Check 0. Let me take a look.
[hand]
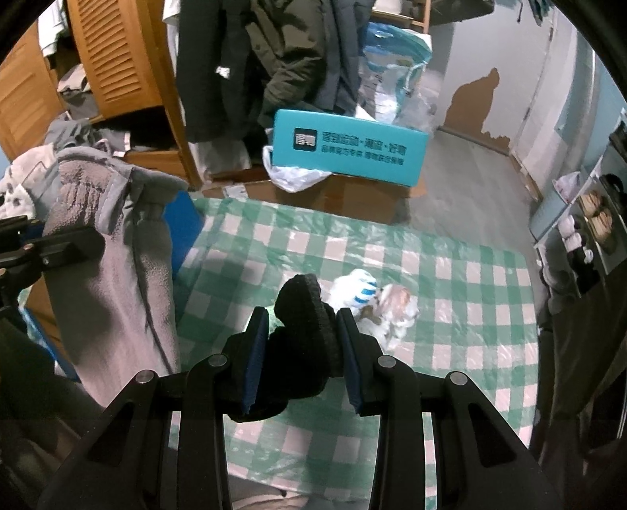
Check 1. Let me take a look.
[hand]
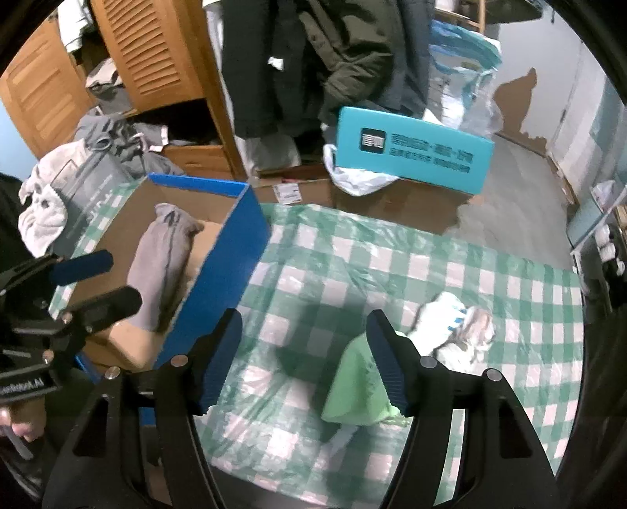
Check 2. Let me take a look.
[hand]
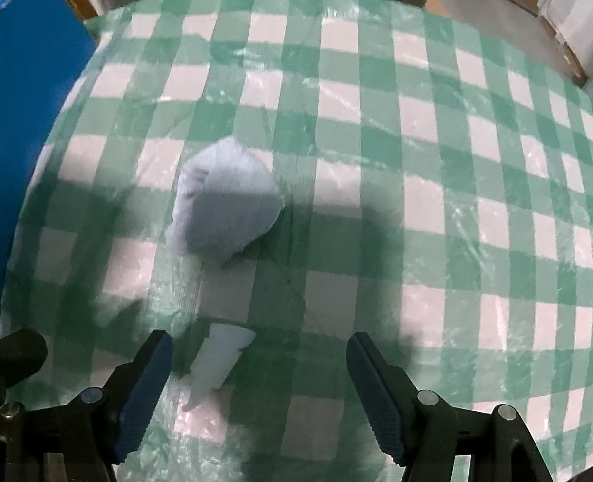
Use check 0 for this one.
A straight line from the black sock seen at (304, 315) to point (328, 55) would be 51.7 cm long.
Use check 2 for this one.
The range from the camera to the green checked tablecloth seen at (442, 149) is 18.9 cm.
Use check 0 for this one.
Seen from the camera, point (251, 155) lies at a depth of 86.2 cm.
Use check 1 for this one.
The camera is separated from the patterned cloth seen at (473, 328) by 23.7 cm.
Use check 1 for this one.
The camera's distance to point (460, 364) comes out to 21.5 cm.
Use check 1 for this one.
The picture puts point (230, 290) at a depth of 28.5 cm.
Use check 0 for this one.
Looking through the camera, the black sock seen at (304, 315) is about 11.1 cm away.
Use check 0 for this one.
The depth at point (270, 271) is 34.9 cm.
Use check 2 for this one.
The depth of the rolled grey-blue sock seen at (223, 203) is 13.9 cm.
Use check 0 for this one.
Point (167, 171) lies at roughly 84.1 cm from the camera.
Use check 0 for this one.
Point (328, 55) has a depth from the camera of 38.2 cm.
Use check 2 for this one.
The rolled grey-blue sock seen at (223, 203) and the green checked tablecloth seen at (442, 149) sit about 15.5 cm from each other.
